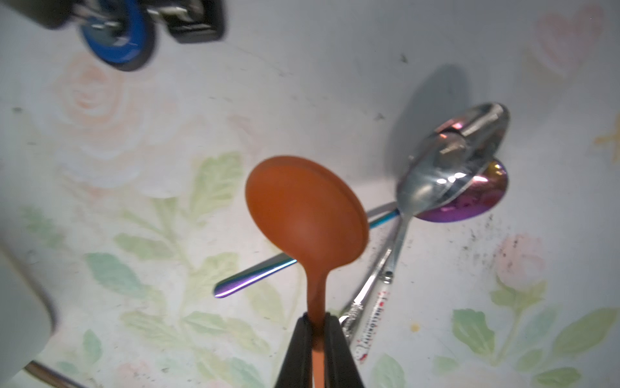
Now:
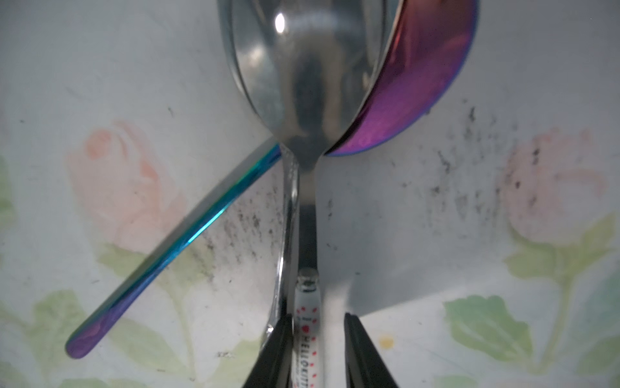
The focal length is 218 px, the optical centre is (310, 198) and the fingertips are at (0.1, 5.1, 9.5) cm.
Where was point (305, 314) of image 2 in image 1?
[384, 296]
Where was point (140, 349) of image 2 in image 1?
[260, 301]
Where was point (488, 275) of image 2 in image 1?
[479, 299]
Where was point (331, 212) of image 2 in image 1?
[410, 246]
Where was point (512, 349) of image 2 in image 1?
[483, 346]
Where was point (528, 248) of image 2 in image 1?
[503, 289]
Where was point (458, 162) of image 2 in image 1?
[479, 237]
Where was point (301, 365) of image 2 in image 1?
[369, 326]
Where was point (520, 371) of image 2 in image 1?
[484, 361]
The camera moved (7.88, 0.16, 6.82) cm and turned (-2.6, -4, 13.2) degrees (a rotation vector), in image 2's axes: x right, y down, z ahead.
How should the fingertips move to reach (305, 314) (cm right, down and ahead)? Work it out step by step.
Match in image 1: (384, 296)
Lens distortion: small
Without the rotation = (384, 296) rotated by (2.6, 4, -13.2) degrees = (420, 266)
Shift in x = 420 - 305 = 115 px
Pixels from centre = 420 - 310 = 110 px
Depth = (focal length * move right - pixels from centre * move ahead) / shift = (218 * 7.88 - 110 * 6.82) / 115 = (1717.84 - 750.2) / 115 = 967.64 / 115 = 8.4 cm
Right of the camera ≈ -0.2 cm
Down from the camera ≈ 4.2 cm
From the fingertips = (right, down, depth) - fingertips = (-0.2, 4.2, 8.4) - (0.1, 5.1, 9.5) = (-0.3, -0.9, -1.1) cm
Between the fingers? maybe
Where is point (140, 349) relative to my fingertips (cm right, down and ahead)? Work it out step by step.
Match in image 1: (260, 301)
Lens distortion: small
Without the rotation = (260, 301) rotated by (2.6, 4, -13.2) degrees = (299, 295)
Shift in x = 299 - 140 = 159 px
Pixels from centre = 299 - 310 = -11 px
Depth = (focal length * move right - pixels from centre * move ahead) / shift = (218 * 7.88 - (-11) * 6.82) / 159 = (1717.84 - (-75.02)) / 159 = 1792.86 / 159 = 11.3 cm
Right of the camera ≈ -8.9 cm
Down from the camera ≈ 7.3 cm
From the fingertips = (right, down, depth) - fingertips = (-8.9, 7.3, 11.3) - (0.1, 5.1, 9.5) = (-9.0, 2.2, 1.8) cm
Between the fingers? no
